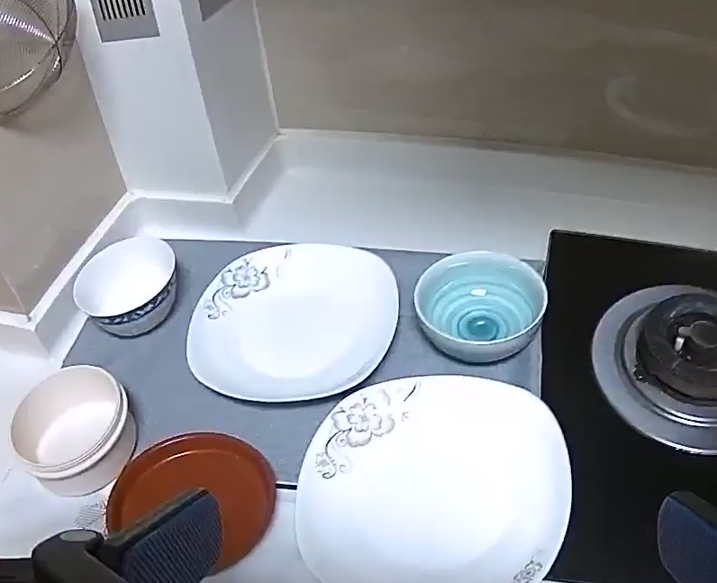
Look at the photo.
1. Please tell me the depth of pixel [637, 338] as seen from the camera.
618 millimeters
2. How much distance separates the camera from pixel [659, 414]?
552 millimeters
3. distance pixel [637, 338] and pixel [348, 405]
289 millimeters
